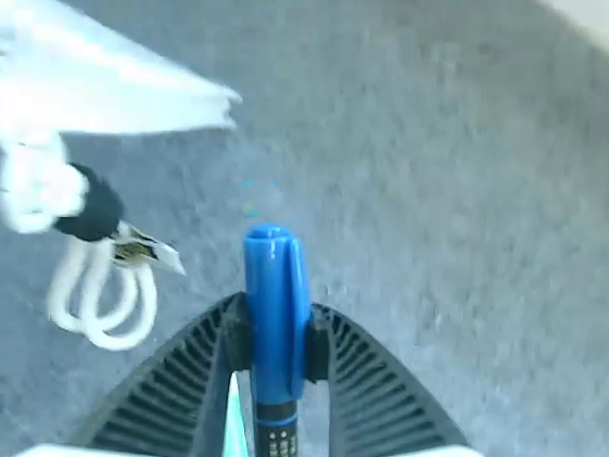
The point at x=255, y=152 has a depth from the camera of 30.2 cm.
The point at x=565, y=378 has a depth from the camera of 29.3 cm.
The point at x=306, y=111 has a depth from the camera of 31.7 cm.
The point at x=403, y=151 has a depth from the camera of 31.9 cm.
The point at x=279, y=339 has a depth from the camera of 12.3 cm.
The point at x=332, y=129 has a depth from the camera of 31.5 cm.
